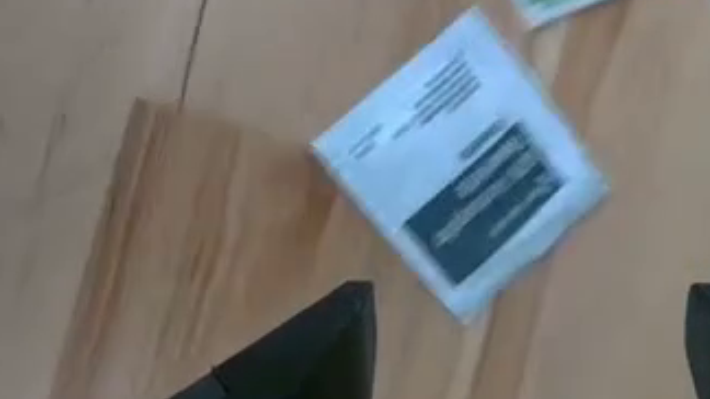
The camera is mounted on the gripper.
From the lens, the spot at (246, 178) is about 6.0 inches away.
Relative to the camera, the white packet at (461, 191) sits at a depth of 6.4 inches.
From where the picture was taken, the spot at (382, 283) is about 6.3 inches away.
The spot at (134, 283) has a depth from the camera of 5.9 inches.
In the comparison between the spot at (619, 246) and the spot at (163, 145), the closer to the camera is the spot at (163, 145).
